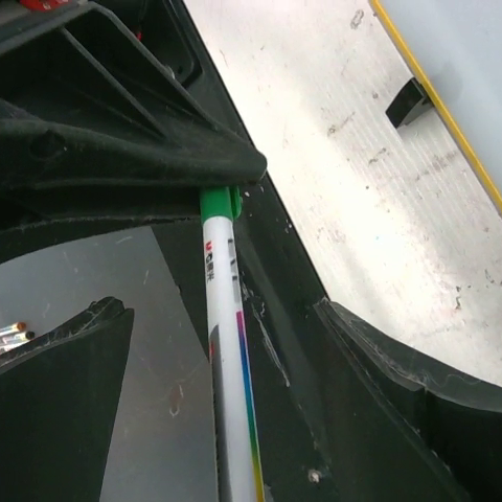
Prompt: I need the distance from the fingertips to the marker near (238, 464). (in cm)
Response: 5.4 cm

